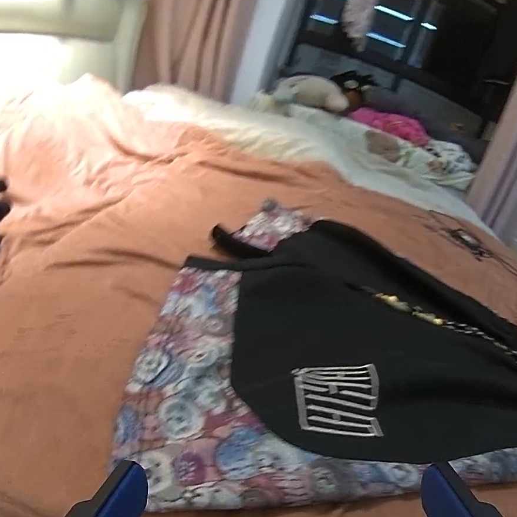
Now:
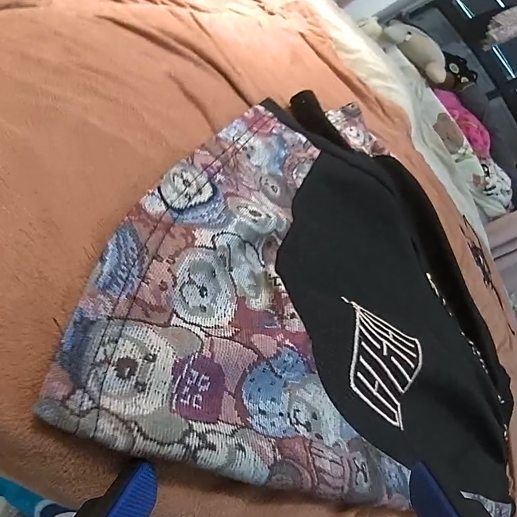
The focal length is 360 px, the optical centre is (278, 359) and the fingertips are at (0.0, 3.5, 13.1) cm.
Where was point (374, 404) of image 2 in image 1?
[337, 430]
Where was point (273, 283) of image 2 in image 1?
[225, 393]
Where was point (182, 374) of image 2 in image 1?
[177, 466]
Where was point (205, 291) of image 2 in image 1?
[182, 419]
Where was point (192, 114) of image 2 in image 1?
[139, 307]
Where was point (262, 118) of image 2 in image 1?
[188, 277]
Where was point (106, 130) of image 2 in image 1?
[92, 356]
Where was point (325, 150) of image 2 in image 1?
[244, 269]
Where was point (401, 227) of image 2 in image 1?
[333, 283]
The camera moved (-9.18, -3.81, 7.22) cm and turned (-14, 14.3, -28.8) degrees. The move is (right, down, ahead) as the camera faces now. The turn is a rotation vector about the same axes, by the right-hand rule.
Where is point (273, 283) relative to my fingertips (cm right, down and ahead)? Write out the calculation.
In image 1: (225, 393)
Lens distortion: small
Corrected for the turn = (225, 393) rotated by (14, -14.3, 28.8) degrees = (141, 251)
Parallax in x = 141 - 273 = -132 px
Pixels from centre = 141 - 278 = -137 px
Depth = (focal length * move right - pixels from centre * move ahead) / parallax = (360 * (-9.18) - (-137) * 7.22) / (-132) = (-3304.8 - (-989.14)) / (-132) = -2315.66 / (-132) = 17.5 cm
Right of the camera = (x - centre x) * depth / focal length = (273 - 278) * 17.5 / 360 = -0.2 cm
Down from the camera = (y - centre y) * depth / focal length = (283 - 359) * 17.5 / 360 = -3.7 cm
Offset = (right, down, depth) - fingertips = (-0.2, -3.7, 17.5) - (0.0, 3.5, 13.1) = (-0.2, -7.2, 4.4) cm
If I closed now, would that point be between the fingertips? no
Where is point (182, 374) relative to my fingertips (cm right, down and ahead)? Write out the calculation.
In image 1: (177, 466)
Lens distortion: too large to triangulate
Estimated depth ≈ 11.9 cm
Right of the camera = (x - centre x) * depth / focal length = (182 - 278) * 11.9 / 360 = -3.2 cm
Down from the camera = (y - centre y) * depth / focal length = (374 - 359) * 11.9 / 360 = 0.5 cm
Offset = (right, down, depth) - fingertips = (-3.2, 0.5, 11.9) - (0.0, 3.5, 13.1) = (-3.2, -3.0, -1.2) cm
If I closed now, would that point be between the fingertips? no
